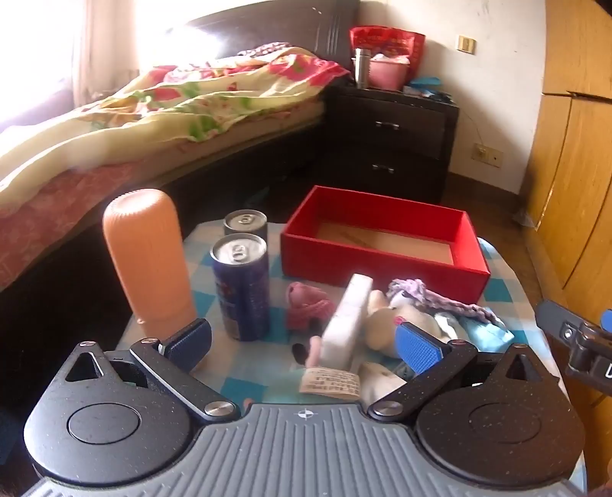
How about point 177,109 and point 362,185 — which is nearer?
point 177,109

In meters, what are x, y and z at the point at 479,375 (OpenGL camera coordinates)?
(0.061, -0.041, -0.080)

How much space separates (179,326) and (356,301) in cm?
15.8

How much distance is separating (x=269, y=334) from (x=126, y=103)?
2.513 feet

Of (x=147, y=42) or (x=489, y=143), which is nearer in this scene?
(x=489, y=143)

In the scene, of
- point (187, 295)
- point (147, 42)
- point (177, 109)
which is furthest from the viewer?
point (147, 42)

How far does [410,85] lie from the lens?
1.069 meters

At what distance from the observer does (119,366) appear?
0.079 metres

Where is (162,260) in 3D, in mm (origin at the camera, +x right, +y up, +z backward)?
(-102, -1, -187)

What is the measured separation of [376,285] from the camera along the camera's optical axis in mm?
371

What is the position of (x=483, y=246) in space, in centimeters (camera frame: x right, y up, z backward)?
(34.8, 2.3, -48.0)

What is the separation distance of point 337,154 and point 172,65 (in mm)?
1167

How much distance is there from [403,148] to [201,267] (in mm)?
940

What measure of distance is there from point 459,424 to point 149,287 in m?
0.207

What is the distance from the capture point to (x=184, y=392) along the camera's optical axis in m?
0.066

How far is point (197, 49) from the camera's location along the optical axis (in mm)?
1437

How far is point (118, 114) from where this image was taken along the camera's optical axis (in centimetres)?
52.8

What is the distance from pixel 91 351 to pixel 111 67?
3.205m

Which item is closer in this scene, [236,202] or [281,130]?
[236,202]

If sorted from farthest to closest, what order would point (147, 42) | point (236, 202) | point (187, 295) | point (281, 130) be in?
point (147, 42)
point (281, 130)
point (236, 202)
point (187, 295)

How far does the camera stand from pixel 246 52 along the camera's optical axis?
1.215 m

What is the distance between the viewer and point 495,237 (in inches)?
40.14

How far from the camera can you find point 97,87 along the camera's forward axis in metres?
1.809
